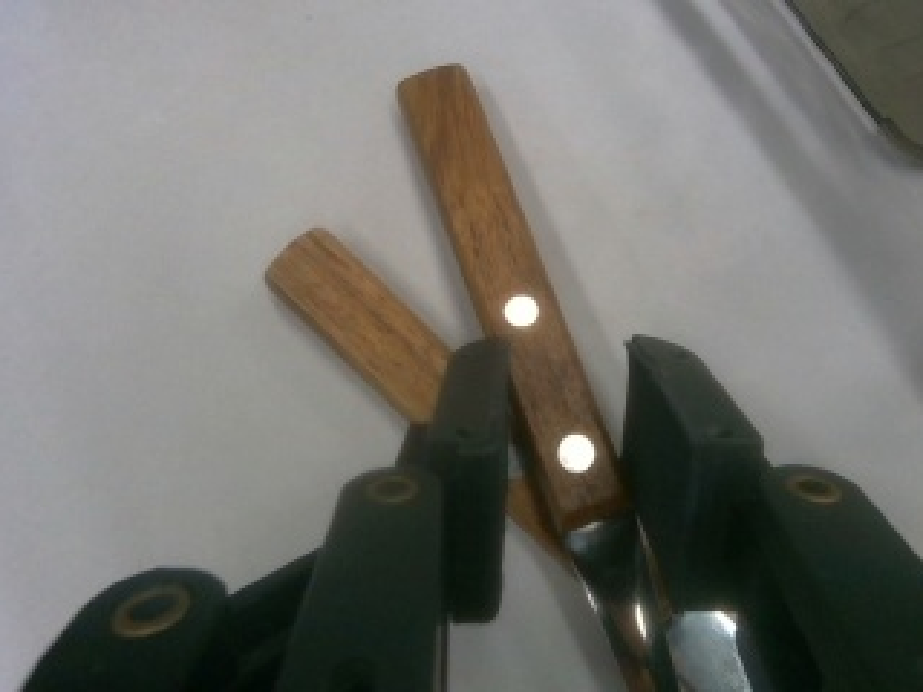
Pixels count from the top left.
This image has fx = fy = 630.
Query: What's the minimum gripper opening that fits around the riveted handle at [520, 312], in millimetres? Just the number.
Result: 14
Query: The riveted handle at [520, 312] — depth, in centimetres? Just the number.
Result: 11.2
